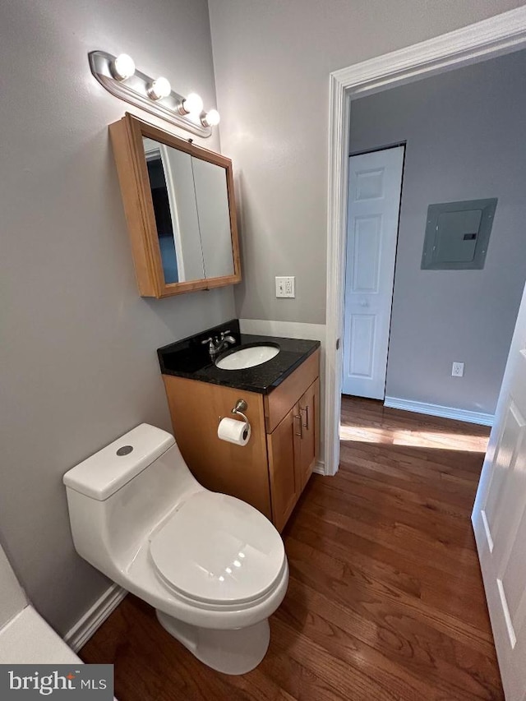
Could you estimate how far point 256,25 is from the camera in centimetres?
124

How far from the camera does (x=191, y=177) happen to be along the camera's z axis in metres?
1.23

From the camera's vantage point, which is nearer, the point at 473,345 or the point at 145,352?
the point at 145,352

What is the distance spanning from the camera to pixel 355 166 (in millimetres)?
2119

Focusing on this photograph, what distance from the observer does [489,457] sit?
1.31 metres

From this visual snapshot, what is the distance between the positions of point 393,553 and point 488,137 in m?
2.38

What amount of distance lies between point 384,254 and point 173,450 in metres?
2.01

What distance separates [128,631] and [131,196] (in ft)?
5.36

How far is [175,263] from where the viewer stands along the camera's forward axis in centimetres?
120

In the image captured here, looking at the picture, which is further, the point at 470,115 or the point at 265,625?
the point at 470,115

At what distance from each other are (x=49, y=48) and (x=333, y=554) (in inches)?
82.9

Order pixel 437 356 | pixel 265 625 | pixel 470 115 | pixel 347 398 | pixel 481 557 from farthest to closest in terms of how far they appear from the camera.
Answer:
pixel 347 398 > pixel 437 356 > pixel 470 115 > pixel 481 557 > pixel 265 625

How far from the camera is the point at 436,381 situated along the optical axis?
227 centimetres

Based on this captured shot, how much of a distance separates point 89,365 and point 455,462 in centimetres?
213

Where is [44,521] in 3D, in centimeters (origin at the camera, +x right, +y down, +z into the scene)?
(-72, 56, 95)

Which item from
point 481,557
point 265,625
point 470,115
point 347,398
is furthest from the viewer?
point 347,398

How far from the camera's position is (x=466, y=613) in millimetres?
1097

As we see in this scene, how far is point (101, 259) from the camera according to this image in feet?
3.35

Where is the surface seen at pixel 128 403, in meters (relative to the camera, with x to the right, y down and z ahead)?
(-0.55, 0.22, 1.18)

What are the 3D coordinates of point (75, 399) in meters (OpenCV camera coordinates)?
(-0.65, 0.17, 0.99)

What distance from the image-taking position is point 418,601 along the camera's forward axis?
3.74 feet

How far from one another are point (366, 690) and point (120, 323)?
1496 millimetres
